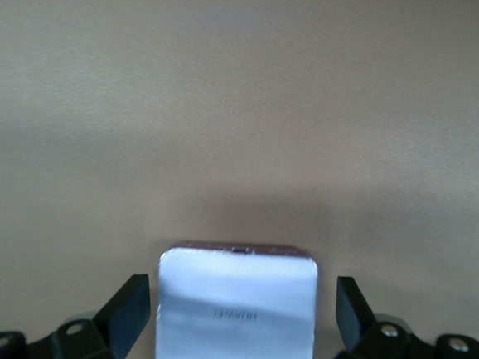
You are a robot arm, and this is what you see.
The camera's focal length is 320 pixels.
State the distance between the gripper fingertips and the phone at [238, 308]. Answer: 1.4 cm, roughly.
